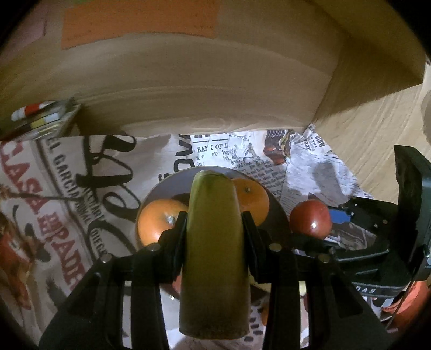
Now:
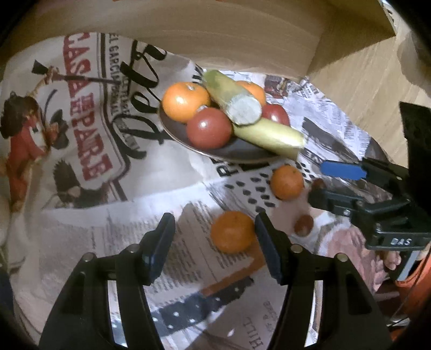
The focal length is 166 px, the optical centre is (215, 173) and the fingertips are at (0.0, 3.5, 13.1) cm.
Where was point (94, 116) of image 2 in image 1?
[67, 229]
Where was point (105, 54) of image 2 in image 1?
[51, 170]
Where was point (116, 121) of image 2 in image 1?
[92, 234]
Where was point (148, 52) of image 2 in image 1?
[108, 146]
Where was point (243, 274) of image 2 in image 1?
out of view
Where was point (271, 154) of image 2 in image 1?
[265, 291]
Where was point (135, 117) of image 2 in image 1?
[111, 228]
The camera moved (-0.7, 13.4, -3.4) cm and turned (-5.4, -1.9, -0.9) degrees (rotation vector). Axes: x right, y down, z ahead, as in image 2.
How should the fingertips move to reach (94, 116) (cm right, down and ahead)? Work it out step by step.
Same point in image 1: (67, 229)
Lens distortion: too large to triangulate
Estimated depth ≈ 18.0 cm
Right of the camera ≈ -17.3 cm
Down from the camera ≈ -8.2 cm
Offset = (right, down, depth) − fingertips = (-17.3, -8.2, 18.0) − (0.0, 3.5, 13.1) = (-17.3, -11.7, 4.9) cm
Between the fingers? no
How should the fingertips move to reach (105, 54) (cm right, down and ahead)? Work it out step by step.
Same point in image 1: (51, 170)
Lens distortion: too large to triangulate
Estimated depth ≈ 13.2 cm
Right of the camera ≈ -13.8 cm
Down from the camera ≈ -15.0 cm
Offset = (right, down, depth) − fingertips = (-13.8, -15.0, 13.2) − (0.0, 3.5, 13.1) = (-13.8, -18.5, 0.1) cm
Between the fingers? no
